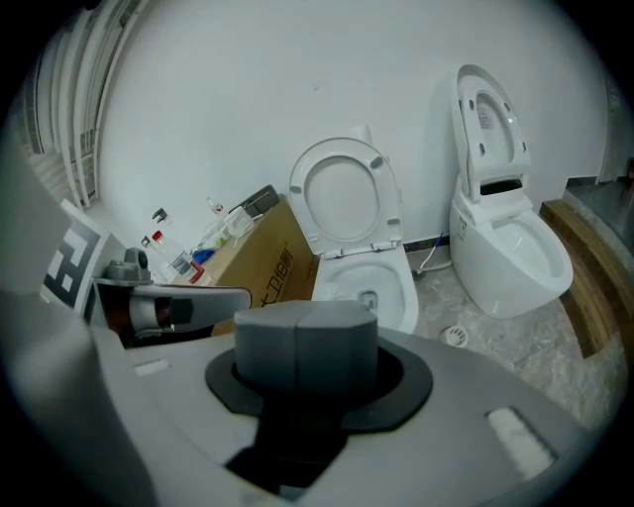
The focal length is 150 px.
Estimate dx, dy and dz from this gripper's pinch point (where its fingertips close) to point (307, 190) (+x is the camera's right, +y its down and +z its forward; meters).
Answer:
(-0.033, -0.256, 0.371)

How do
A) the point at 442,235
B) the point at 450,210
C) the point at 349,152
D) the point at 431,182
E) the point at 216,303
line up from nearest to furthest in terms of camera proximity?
the point at 216,303, the point at 349,152, the point at 431,182, the point at 450,210, the point at 442,235

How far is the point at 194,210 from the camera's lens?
97.8 cm

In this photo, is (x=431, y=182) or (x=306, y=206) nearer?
(x=306, y=206)

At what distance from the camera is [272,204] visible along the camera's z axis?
69.9 centimetres

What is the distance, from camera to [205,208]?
950 mm

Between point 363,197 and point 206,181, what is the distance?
98.9cm

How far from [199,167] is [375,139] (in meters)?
1.036

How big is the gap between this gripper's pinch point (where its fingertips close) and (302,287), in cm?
73.8

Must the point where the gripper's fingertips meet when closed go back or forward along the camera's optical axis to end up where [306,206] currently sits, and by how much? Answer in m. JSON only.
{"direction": "forward", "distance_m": 0.394}

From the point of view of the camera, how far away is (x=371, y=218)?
48.7 cm

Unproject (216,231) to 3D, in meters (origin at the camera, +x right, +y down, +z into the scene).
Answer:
(-0.541, -0.106, 0.690)

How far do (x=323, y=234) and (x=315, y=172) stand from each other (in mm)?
219

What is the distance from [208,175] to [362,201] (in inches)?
37.59

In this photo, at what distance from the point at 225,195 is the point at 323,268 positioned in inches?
31.82

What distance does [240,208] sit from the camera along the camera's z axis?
22.81 inches

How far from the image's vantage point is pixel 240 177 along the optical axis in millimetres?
759

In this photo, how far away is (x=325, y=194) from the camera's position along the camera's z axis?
0.480 meters

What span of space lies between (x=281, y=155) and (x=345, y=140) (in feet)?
1.395

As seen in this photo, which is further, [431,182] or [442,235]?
[442,235]

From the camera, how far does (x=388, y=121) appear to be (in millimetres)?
484

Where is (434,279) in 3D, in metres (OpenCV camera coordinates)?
(0.672, 0.167, 0.740)

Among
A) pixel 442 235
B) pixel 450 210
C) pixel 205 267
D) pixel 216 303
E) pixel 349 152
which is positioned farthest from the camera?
pixel 442 235

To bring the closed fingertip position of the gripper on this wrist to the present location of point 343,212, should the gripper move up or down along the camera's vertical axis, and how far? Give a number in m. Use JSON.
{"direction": "up", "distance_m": 0.188}

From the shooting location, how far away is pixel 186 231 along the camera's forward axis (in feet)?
3.857

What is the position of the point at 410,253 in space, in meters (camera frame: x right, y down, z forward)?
(0.635, 0.012, 0.947)

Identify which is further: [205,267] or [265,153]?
[265,153]
